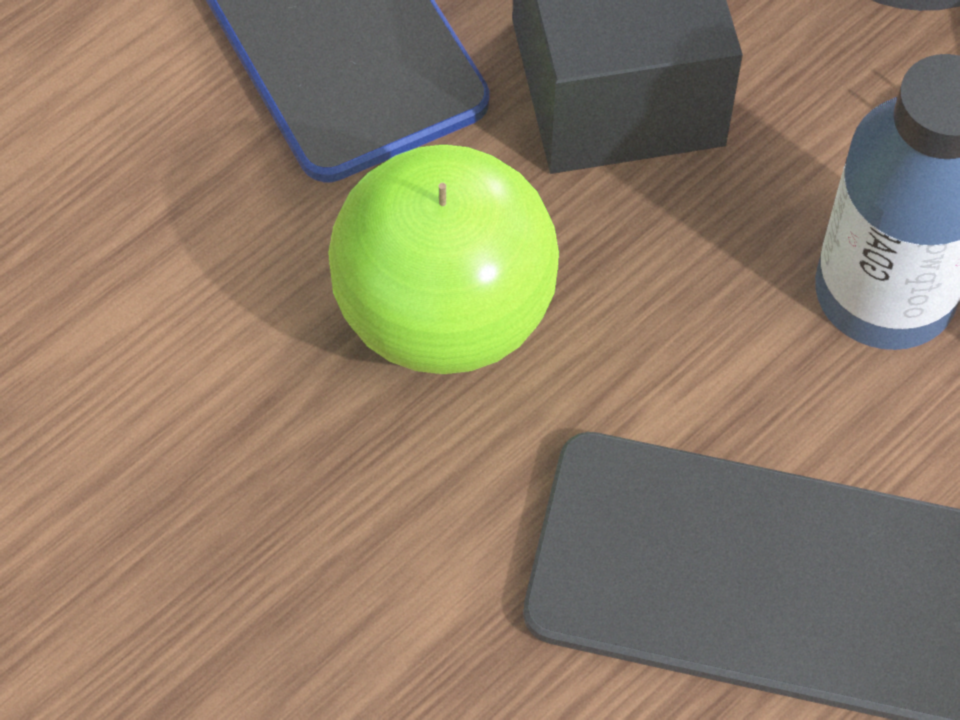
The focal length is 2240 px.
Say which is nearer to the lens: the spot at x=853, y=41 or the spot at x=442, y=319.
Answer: the spot at x=442, y=319
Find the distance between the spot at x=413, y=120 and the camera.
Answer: approximately 80.2 cm
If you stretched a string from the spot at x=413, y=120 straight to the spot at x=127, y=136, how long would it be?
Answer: approximately 10.4 cm
